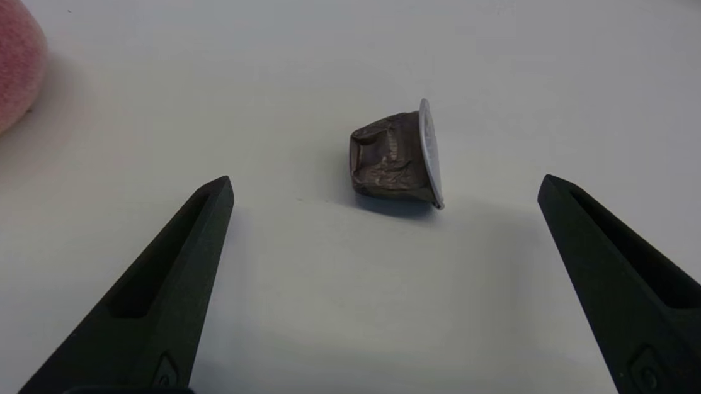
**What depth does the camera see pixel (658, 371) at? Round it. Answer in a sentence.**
From the viewpoint of this photo, pixel (658, 371) is 7cm away.

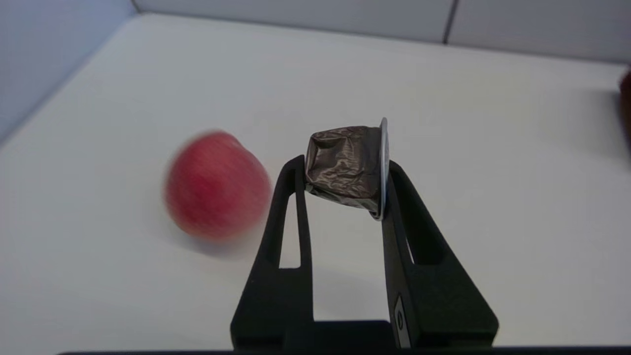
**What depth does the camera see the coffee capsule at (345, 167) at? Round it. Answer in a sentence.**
From the viewpoint of this photo, the coffee capsule at (345, 167) is 11cm away.

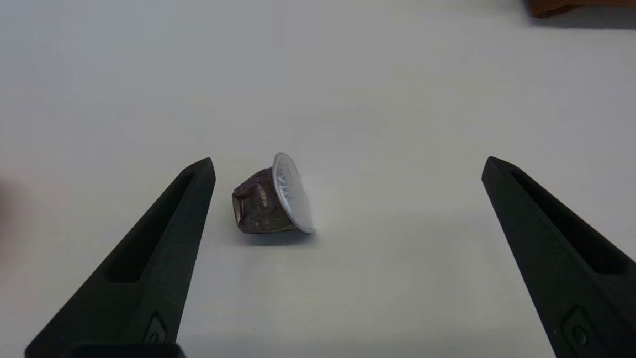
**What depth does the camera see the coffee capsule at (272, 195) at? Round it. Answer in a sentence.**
From the viewpoint of this photo, the coffee capsule at (272, 195) is 14cm away.

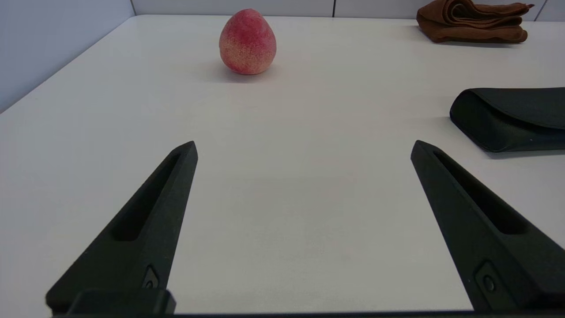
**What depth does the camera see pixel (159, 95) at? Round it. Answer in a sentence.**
From the viewpoint of this photo, pixel (159, 95) is 35cm away.

